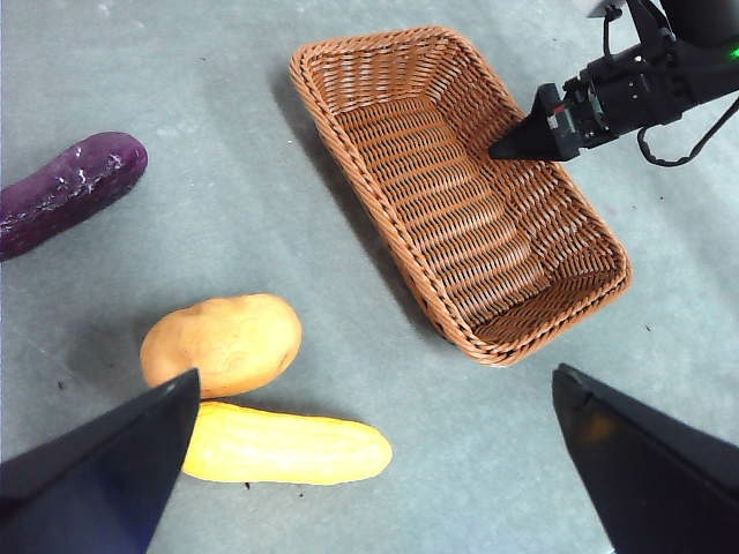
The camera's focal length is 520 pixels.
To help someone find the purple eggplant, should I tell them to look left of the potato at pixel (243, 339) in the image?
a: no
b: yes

b: yes

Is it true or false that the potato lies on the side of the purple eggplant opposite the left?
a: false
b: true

b: true

